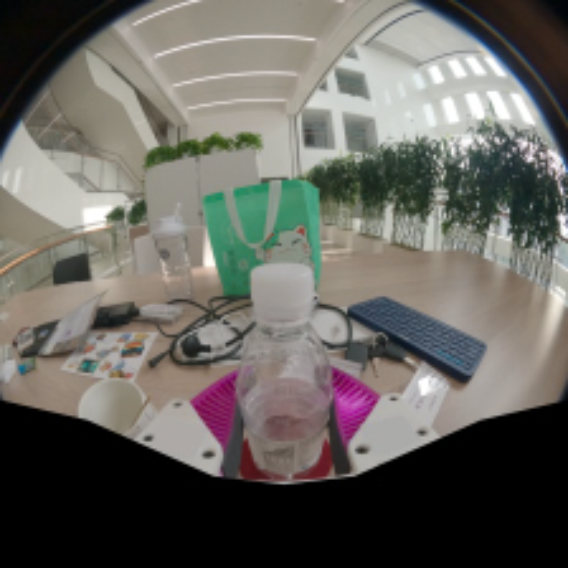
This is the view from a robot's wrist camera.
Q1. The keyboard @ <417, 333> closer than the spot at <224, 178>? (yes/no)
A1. Yes

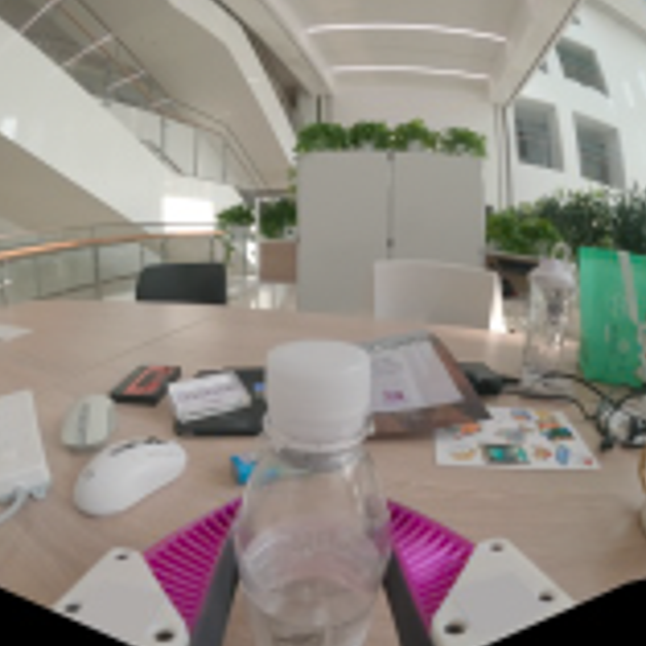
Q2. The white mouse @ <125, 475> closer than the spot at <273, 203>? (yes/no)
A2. Yes

